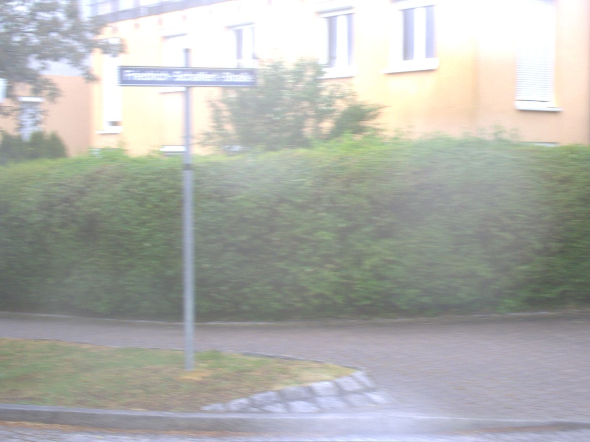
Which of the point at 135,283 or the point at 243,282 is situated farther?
the point at 135,283

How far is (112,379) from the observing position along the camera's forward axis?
9.76 metres

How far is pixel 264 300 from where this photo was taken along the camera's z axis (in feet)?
53.3

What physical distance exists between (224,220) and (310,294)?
148cm

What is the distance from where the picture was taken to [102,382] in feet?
31.7

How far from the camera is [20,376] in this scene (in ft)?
34.6

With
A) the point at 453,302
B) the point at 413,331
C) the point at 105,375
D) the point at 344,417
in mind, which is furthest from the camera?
the point at 453,302

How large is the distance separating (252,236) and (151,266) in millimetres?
1938

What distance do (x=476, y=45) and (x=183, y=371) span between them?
12744 millimetres

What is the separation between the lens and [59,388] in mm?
9648

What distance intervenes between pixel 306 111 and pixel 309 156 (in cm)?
406

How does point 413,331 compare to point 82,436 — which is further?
point 413,331

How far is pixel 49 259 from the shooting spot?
1951 cm

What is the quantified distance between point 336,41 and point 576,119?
17.2 feet

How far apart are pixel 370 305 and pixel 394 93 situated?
8345 mm

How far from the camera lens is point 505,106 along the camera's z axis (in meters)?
21.3

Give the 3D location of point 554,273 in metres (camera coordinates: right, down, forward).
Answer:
(3.07, 0.62, 14.91)

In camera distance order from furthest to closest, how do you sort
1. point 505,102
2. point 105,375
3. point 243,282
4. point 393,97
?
point 393,97
point 505,102
point 243,282
point 105,375

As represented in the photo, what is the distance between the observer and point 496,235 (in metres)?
14.8

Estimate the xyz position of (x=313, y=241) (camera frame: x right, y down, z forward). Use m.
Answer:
(0.23, 0.26, 15.63)

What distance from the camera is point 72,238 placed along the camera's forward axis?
18747 mm

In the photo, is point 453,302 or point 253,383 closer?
point 253,383

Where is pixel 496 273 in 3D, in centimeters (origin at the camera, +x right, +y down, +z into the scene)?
(237, 61, 1487)
